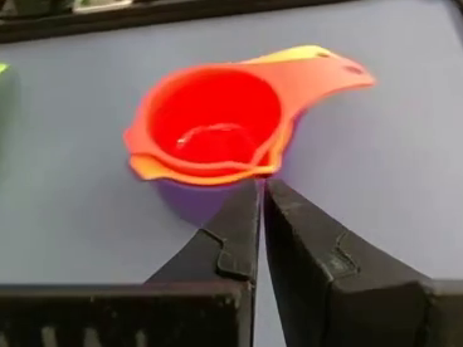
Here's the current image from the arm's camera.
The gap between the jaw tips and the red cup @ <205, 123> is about 14.1 cm.
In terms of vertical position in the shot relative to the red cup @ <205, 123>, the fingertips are further down.
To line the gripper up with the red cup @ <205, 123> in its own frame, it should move 2.4 cm left and 2.6 cm down.
